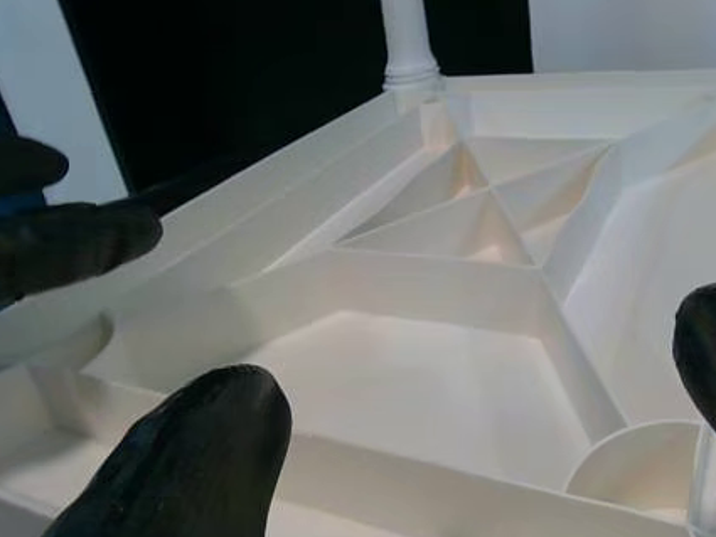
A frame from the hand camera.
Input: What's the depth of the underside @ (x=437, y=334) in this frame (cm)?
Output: 27.4 centimetres
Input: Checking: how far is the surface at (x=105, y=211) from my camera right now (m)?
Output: 0.233 metres
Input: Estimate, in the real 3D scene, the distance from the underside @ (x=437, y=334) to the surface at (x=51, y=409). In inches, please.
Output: 5.7 inches
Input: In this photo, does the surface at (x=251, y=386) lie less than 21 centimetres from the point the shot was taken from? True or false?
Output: true
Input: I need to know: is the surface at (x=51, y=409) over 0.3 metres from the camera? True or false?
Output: false
